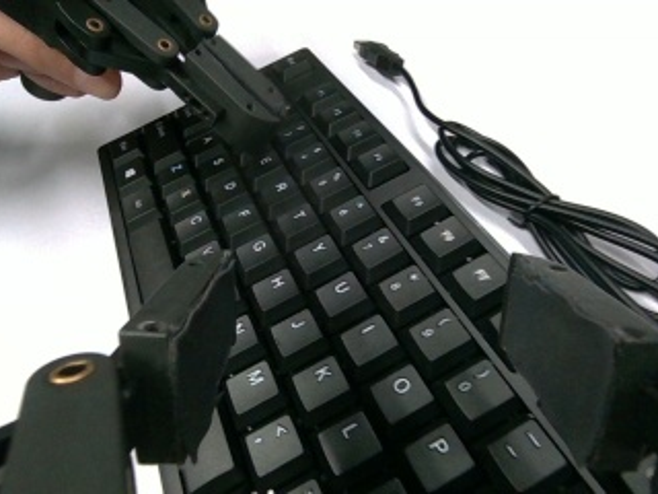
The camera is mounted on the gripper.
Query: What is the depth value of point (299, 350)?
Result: 14.1 cm.
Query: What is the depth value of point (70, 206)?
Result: 23.5 cm.
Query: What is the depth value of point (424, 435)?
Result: 11.9 cm.
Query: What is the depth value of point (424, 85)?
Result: 24.2 cm.
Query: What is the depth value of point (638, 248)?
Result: 15.1 cm.
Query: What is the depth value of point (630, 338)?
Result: 6.4 cm.
